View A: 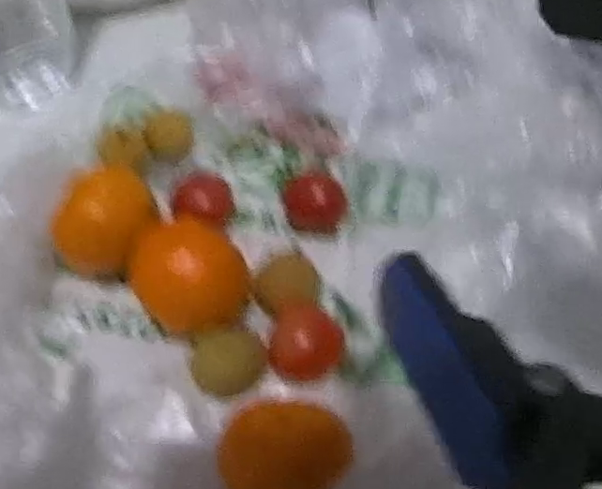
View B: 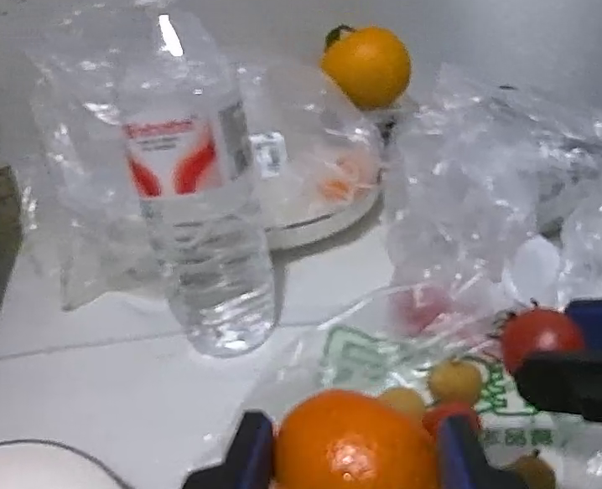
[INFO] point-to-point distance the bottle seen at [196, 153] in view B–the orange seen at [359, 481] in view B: 19 cm
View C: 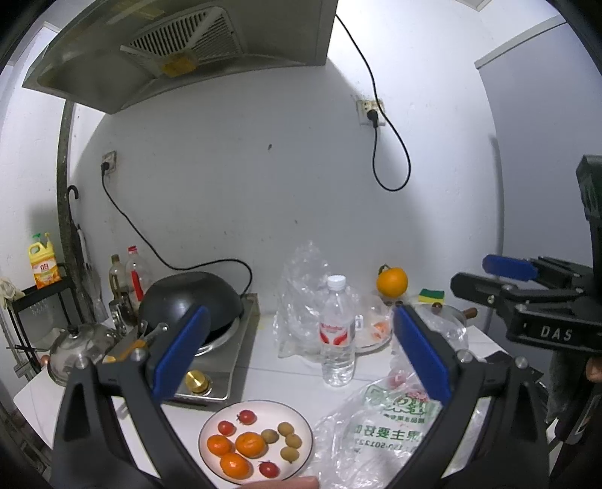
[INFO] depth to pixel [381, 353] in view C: 48 cm
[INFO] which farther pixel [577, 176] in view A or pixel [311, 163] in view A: Pixel [311, 163] in view A
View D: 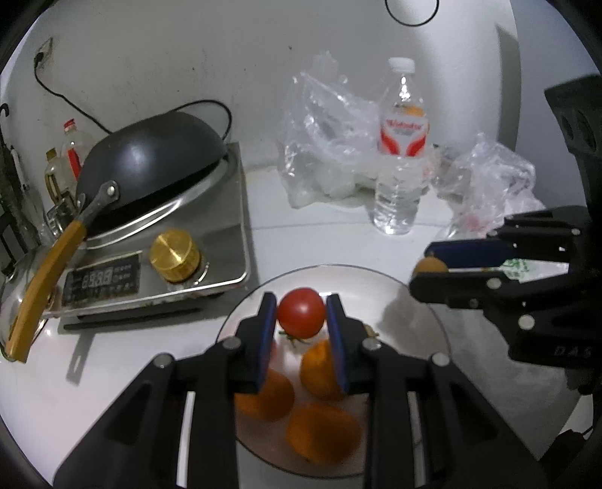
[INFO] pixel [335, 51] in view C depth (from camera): 60 cm
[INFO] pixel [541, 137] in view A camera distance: 25 cm
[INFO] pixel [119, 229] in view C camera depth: 70 cm
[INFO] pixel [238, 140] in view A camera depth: 28 cm
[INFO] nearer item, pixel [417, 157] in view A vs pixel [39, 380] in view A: Pixel [39, 380] in view A
